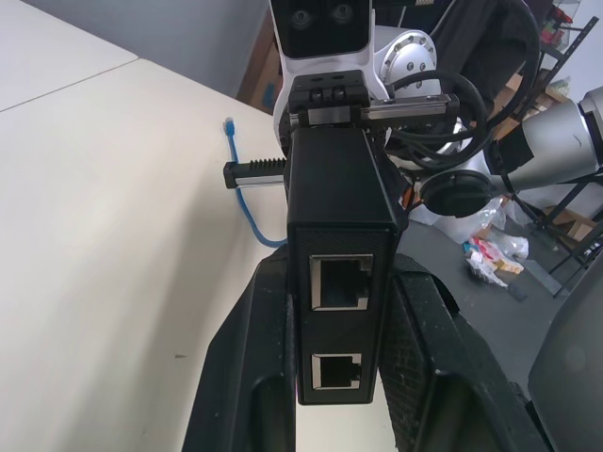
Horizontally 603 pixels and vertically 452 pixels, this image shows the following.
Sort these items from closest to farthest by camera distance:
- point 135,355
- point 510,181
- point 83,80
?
point 135,355, point 510,181, point 83,80

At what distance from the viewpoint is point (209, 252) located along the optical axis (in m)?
0.32

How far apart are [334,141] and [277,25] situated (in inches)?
3.30

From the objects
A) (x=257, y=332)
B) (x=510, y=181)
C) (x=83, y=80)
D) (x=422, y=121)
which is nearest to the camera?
(x=257, y=332)

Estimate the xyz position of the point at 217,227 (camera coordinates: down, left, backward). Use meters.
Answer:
(0.000, 0.078, -0.346)

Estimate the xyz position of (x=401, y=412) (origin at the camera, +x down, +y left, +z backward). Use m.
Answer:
(0.036, -0.019, -0.071)

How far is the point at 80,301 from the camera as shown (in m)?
0.23

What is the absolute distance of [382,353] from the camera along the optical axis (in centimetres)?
8.0

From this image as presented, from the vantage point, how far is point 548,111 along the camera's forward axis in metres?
0.32

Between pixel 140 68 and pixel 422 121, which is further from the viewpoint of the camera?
pixel 140 68

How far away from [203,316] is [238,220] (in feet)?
0.42

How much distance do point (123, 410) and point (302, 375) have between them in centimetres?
15.5

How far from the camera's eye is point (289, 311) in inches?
2.72

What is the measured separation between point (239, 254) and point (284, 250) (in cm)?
24.2

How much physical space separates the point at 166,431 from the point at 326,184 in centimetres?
17.9

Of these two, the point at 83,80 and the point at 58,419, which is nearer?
the point at 58,419

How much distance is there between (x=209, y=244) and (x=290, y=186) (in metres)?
0.25

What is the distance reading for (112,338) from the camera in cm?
21.9

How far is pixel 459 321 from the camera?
0.219 ft

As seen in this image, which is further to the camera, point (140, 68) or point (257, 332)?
point (140, 68)

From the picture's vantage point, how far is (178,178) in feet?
1.24

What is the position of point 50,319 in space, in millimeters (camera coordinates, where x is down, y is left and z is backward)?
(52, 143, -209)

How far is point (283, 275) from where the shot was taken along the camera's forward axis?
80 mm
